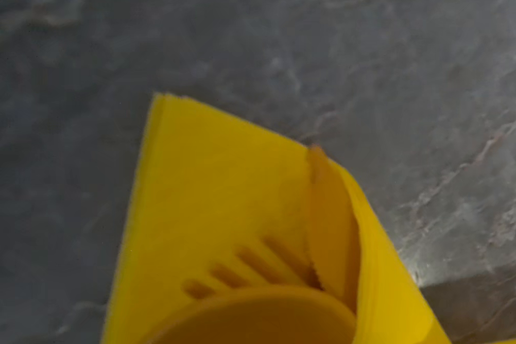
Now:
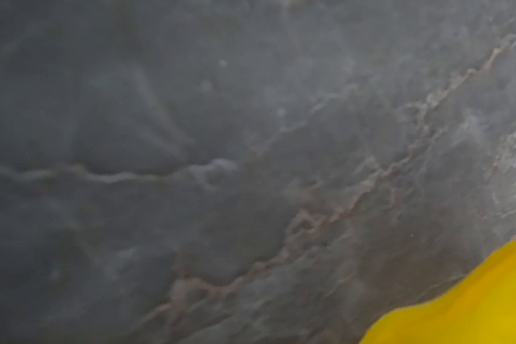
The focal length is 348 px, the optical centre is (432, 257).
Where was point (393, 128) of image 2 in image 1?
[387, 227]
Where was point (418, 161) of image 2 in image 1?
[412, 250]
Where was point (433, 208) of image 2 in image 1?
[427, 286]
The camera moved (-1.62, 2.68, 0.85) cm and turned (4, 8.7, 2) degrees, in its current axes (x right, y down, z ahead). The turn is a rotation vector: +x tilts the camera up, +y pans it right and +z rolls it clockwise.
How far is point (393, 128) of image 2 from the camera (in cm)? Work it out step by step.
In image 1: (387, 227)
Lens distortion: small, but non-square pixels can throw off triangulation
Depth ≈ 7.8 cm
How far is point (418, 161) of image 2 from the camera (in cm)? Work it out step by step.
In image 1: (412, 250)
Lens distortion: small, but non-square pixels can throw off triangulation
Depth ≈ 8.4 cm
